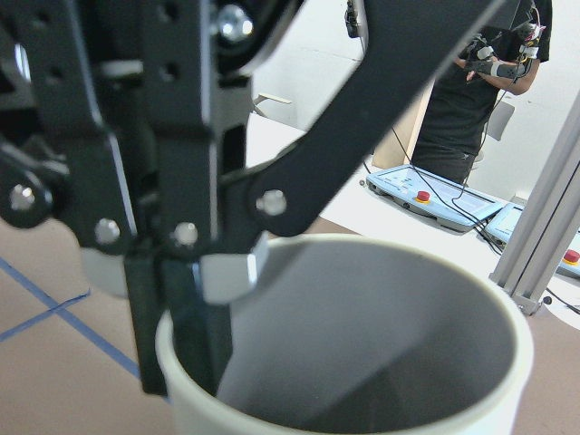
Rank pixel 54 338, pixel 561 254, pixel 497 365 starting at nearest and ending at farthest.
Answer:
pixel 497 365
pixel 54 338
pixel 561 254

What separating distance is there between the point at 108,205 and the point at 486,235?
97.8cm

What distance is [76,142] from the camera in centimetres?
9.7

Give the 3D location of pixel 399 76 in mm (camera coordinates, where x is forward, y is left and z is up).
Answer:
(80, -21, 27)

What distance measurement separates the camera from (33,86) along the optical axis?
0.090m

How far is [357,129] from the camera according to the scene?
3.33 inches

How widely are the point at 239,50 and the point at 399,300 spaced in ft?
0.309

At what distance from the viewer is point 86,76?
9.0 centimetres

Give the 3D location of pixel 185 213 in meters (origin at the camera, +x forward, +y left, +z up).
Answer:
(0.098, 0.025, 0.001)

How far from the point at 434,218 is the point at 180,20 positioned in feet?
3.192

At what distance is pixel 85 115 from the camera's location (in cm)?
9.3

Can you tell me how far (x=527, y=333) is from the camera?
9.9cm

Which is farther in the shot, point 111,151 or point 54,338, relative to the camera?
point 54,338

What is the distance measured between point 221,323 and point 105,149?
54 millimetres

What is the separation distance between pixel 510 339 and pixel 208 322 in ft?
0.249

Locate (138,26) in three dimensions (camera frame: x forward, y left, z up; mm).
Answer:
(87, 32, 39)

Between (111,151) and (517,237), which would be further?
(517,237)

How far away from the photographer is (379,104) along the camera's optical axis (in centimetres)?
8.3

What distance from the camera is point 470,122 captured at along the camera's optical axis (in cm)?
144.0

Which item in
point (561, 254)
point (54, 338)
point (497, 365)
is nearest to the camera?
point (497, 365)

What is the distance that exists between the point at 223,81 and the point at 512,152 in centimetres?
249.3

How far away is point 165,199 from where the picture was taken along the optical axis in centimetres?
9.7

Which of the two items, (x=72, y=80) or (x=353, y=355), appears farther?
(x=353, y=355)
